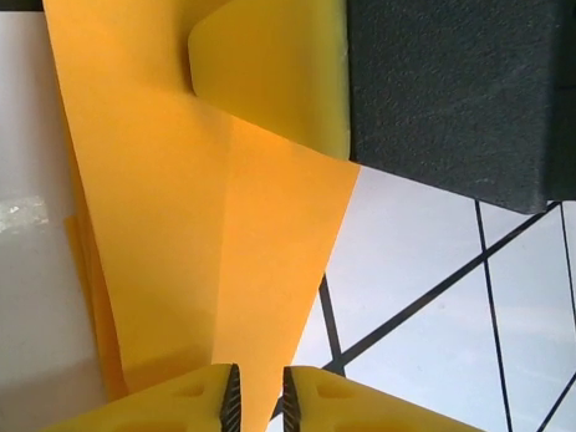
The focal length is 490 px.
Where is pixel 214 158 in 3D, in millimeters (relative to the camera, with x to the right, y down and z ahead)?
(-17, -13, 110)

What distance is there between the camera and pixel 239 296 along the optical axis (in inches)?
4.57

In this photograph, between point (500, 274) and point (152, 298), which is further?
point (500, 274)

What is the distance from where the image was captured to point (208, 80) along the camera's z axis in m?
0.097

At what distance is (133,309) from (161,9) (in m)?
0.061

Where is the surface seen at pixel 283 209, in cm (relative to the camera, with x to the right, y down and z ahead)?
(-0.1, -0.2, 12.6)

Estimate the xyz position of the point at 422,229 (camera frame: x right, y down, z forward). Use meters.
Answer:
(0.047, 0.005, 0.177)

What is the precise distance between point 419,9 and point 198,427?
0.068 m

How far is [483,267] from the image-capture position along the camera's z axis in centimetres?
21.0

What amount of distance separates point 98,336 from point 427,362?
4.86 inches

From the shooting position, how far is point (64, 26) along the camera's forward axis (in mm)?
86

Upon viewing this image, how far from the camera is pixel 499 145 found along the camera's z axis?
0.080 metres

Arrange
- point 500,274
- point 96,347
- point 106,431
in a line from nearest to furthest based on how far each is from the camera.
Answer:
point 106,431
point 96,347
point 500,274

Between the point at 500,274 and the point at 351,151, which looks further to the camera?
the point at 500,274

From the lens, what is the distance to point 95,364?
0.092 m

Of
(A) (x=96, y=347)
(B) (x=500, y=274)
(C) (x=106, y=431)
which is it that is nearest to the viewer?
(C) (x=106, y=431)

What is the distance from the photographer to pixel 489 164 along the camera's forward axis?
8.1 cm

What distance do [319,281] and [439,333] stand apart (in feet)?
0.235

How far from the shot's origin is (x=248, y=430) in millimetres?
117

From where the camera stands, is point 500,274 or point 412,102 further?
point 500,274

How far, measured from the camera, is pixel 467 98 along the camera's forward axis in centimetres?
7.8

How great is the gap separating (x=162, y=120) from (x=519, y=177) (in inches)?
2.65

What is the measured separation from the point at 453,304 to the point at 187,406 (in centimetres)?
14.1
